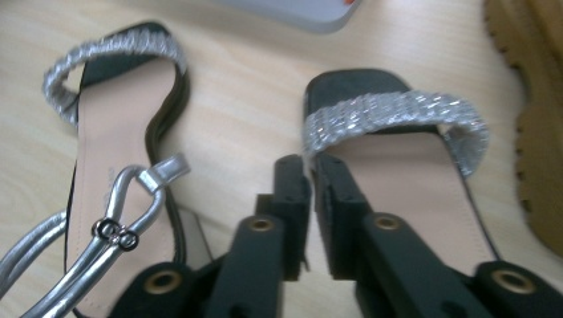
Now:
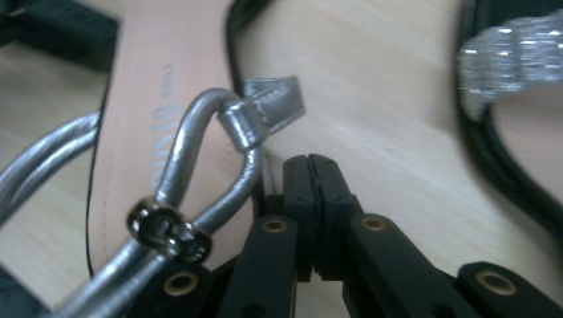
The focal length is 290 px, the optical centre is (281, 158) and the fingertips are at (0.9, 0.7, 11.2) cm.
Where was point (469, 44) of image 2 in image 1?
[307, 119]
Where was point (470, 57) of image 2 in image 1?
[309, 126]
